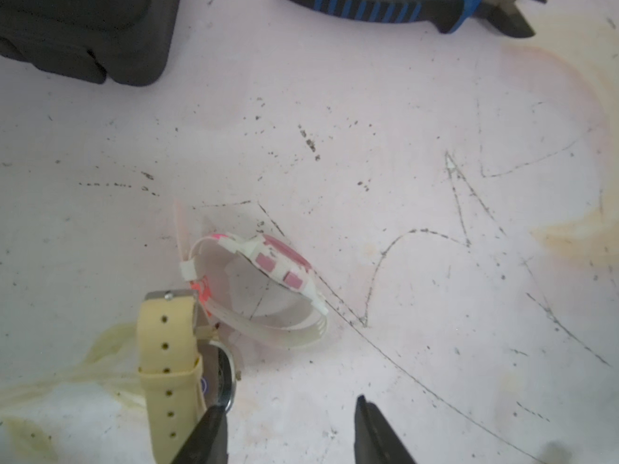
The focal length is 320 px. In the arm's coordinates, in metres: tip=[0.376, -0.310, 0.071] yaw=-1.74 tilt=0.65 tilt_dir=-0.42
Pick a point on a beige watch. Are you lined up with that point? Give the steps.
Beige watch: pixel (181, 388)
Where the gripper would land, going straight down: (271, 379)
Gap right in the picture ≈ -0.032 m
Gap up in the picture ≈ 0.013 m (measured in the arm's xy plane; from this camera angle, the point appears below the landing spot)
Picture right, in the arm's axes = (cos(yaw), sin(yaw)) = (cos(-1.74), sin(-1.74)) = (-0.168, -0.986)
Picture up, in the arm's axes = (-sin(yaw), cos(yaw)) = (0.986, -0.168)
Move = gap right × picture right + gap up × picture up = -0.032 × (-0.168, -0.986) + 0.013 × (0.986, -0.168) = (0.018, 0.029) m
Target = tip + move = (0.376, -0.310) + (0.018, 0.029) = (0.394, -0.281) m
Length of the move = √(0.018² + 0.029²) = 0.034 m
Lined up (within 0.02 m)? 0.034 ≥ 0.02, so no
